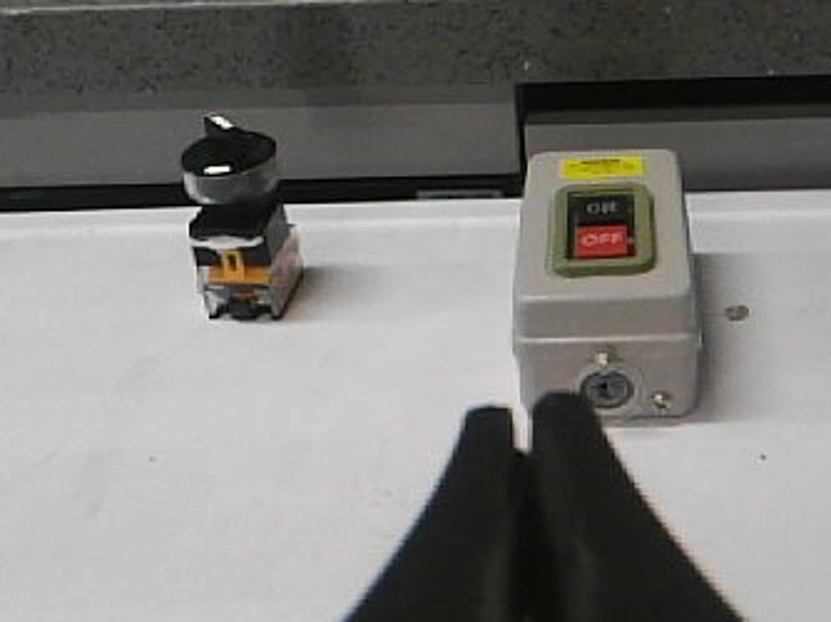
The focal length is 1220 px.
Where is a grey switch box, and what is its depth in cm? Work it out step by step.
Location: (608, 307)
Edge pixels: (516, 284), (692, 284)
Apparent span = 692 - 516 = 176 px
True span: about 5.5 cm
Distance from the camera = focal length * true span / apparent span = 1220 * 5.5 / 176 = 38.1 cm
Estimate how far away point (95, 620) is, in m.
0.339
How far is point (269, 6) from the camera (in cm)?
49.5
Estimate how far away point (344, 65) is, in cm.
50.4
